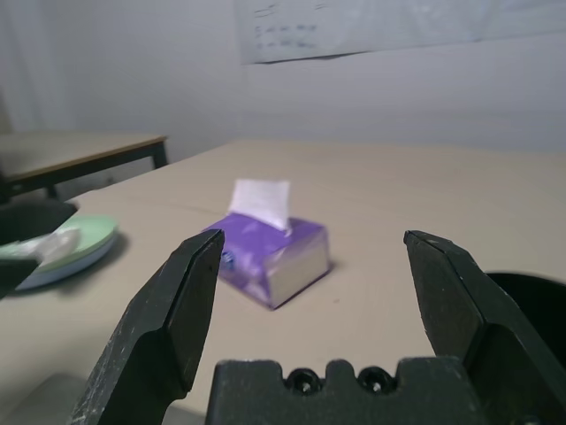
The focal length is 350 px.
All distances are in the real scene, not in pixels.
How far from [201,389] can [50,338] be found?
177 millimetres

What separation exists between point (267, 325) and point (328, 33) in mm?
1235

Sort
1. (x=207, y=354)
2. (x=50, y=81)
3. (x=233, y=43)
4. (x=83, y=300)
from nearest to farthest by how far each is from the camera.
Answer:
(x=207, y=354) < (x=83, y=300) < (x=233, y=43) < (x=50, y=81)

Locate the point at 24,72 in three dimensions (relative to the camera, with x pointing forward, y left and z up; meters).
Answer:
(2.294, 1.675, 0.927)

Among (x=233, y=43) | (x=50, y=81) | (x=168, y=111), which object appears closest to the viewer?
(x=233, y=43)

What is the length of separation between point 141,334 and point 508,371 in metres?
0.078

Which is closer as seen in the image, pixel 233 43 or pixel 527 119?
pixel 527 119

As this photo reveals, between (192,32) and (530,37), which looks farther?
(192,32)

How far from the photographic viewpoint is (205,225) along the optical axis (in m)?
0.568

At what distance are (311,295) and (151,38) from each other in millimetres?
1768

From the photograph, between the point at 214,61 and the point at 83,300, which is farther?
the point at 214,61

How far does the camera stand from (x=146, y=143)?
1461 millimetres

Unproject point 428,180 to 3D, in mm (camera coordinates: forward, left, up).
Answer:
(707, -307, 65)

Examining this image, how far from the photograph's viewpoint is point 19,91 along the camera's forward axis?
90.69 inches

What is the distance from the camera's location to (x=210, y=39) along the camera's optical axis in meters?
1.553

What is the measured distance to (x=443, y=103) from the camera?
1179 mm

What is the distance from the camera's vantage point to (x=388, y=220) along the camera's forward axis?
1.783 ft

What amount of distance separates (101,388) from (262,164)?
2.810 feet

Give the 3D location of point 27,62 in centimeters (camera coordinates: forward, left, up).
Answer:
(227.4, 163.7, 98.3)

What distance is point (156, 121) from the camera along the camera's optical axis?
6.332 feet

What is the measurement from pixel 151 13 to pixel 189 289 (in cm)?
192.7

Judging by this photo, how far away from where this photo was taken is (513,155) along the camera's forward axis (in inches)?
33.15

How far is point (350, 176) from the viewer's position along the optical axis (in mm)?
766
